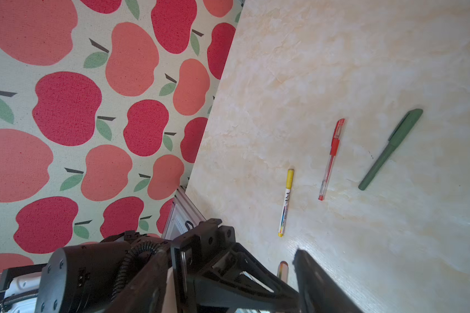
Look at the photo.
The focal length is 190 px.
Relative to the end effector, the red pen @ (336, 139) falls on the right.
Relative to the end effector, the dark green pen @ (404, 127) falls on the right.
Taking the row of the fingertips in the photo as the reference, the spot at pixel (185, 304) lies below it.
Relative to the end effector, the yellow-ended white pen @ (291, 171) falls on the right.
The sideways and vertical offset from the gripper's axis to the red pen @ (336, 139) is 8.0 inches right and 1.8 inches down.
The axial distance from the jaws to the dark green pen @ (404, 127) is 8.5 inches.
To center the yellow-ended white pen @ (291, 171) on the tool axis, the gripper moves 5.4 inches right and 4.9 inches down.
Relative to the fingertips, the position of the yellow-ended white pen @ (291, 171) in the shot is higher.
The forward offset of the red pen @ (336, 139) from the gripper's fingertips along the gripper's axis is 10.8 inches.
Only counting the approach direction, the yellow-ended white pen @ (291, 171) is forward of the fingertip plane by 11.6 inches.
